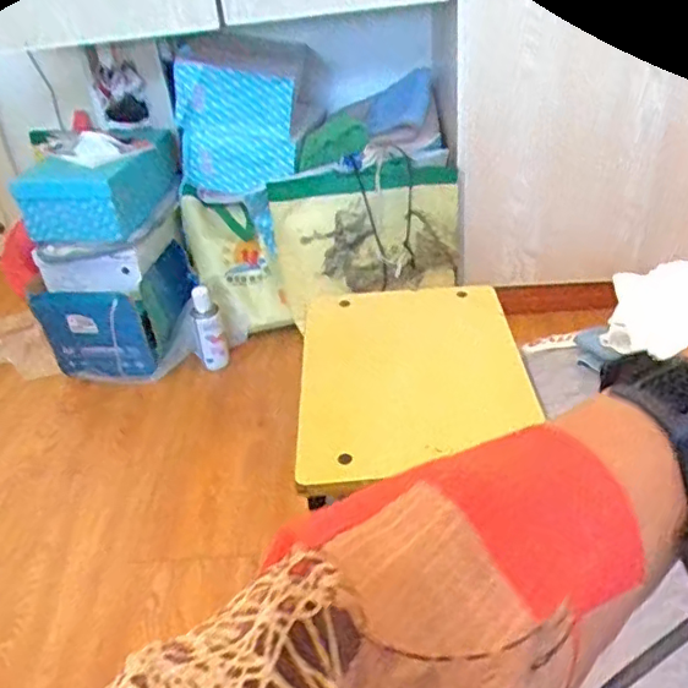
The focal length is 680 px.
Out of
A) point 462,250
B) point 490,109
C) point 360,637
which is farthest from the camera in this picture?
point 462,250

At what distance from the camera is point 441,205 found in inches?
53.63

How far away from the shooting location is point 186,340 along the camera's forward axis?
140.2 centimetres

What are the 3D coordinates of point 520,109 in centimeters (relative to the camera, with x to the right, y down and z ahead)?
(33.4, -44.3, 128.8)

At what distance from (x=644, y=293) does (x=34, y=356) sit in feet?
4.139

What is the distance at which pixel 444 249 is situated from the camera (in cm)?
140.7

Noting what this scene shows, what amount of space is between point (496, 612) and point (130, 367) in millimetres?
1399

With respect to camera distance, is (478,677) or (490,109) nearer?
(478,677)

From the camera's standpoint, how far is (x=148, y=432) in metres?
1.396

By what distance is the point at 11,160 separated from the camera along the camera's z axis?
7.528 feet

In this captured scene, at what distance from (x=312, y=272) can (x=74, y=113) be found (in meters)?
0.901

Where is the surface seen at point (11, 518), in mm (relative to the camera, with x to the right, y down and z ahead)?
(-566, 297, 1161)

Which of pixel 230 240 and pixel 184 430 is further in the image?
pixel 230 240

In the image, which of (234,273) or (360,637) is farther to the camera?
(234,273)

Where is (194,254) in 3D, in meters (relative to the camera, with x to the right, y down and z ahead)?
(-0.326, -0.196, 1.483)

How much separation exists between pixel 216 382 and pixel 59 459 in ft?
1.356

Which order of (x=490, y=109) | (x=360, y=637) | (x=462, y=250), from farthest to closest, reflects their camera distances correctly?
(x=462, y=250) > (x=490, y=109) > (x=360, y=637)

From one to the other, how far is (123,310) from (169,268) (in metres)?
0.136

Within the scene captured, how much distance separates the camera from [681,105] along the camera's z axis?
1.298m

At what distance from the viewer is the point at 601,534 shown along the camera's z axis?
0.687 ft

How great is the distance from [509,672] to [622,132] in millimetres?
1321

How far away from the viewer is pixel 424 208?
1.353 m

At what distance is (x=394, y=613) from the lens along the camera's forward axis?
0.578 ft
